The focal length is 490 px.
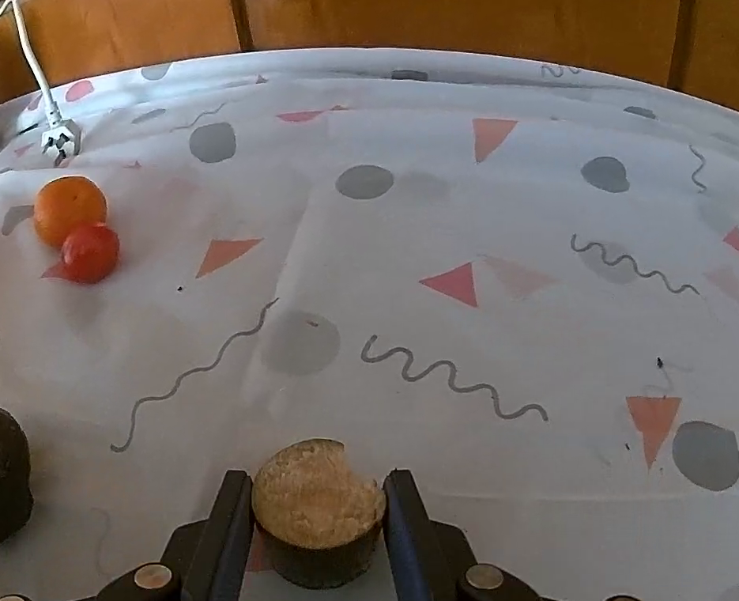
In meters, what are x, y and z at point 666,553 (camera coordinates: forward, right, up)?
(0.111, 0.091, -0.071)

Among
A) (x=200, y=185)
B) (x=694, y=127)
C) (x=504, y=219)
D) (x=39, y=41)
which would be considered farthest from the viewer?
(x=39, y=41)

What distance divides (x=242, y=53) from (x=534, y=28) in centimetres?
24.7

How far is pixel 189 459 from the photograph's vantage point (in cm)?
13.7

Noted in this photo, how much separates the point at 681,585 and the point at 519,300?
0.402ft

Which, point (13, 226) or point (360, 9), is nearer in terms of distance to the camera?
point (13, 226)

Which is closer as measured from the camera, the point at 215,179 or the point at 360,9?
the point at 215,179

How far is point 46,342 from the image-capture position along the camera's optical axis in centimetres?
17.2

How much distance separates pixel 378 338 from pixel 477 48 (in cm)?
31.1

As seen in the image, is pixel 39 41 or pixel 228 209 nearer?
pixel 228 209

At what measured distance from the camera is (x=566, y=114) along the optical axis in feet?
1.05

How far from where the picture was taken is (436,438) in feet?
0.47

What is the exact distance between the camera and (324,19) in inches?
14.45

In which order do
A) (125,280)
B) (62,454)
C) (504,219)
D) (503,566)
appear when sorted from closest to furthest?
1. (503,566)
2. (62,454)
3. (125,280)
4. (504,219)

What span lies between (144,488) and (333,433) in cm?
6.2

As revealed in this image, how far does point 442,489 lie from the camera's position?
0.432ft

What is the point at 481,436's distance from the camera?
0.476ft

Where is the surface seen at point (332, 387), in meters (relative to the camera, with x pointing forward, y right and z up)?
(0.160, -0.012, -0.029)

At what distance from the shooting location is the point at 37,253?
21.7 centimetres

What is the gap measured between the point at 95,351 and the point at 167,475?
0.223 feet

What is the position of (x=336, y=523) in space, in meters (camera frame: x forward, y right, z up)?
(0.102, -0.007, -0.050)

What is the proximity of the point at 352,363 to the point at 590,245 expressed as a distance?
13.1 centimetres

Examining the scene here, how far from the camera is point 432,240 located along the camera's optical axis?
0.22 meters
